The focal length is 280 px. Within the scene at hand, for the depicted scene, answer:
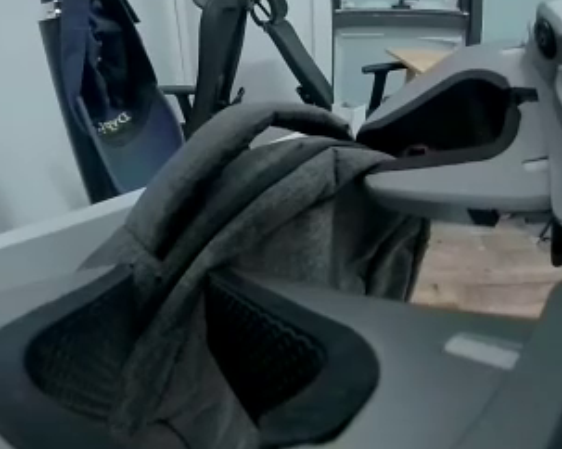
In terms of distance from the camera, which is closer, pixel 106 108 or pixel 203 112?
pixel 106 108

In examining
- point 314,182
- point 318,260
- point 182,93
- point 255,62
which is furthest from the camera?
point 255,62

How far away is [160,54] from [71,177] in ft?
2.987

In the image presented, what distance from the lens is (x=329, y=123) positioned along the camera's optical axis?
0.160m

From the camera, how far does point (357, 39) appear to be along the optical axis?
161.9cm

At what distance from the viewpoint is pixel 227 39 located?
2.246 feet

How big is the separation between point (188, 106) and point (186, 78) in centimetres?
28.4

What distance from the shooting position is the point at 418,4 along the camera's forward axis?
4.776ft

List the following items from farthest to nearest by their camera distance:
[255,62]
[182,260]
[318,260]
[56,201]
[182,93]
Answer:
[255,62] → [182,93] → [56,201] → [318,260] → [182,260]

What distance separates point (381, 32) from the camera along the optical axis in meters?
1.572

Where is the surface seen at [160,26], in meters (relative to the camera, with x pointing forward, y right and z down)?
(1.164, -0.601, -1.067)

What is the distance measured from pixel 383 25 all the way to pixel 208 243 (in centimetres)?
200.0

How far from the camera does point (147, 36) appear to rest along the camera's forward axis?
51.96 inches

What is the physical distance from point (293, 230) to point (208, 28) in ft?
2.128

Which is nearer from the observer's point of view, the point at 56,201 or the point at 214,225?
the point at 214,225

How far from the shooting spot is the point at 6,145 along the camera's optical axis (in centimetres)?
68.1

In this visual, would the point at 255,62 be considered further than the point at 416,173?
Yes

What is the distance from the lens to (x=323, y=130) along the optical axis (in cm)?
16.0

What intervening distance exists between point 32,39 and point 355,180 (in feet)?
4.114

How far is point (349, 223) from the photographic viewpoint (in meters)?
0.169

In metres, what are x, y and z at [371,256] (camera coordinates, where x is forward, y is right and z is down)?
(0.192, 0.057, 0.021)

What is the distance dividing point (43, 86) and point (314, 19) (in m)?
1.428

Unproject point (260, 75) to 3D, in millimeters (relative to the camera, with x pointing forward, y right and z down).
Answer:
(1550, -79, -884)
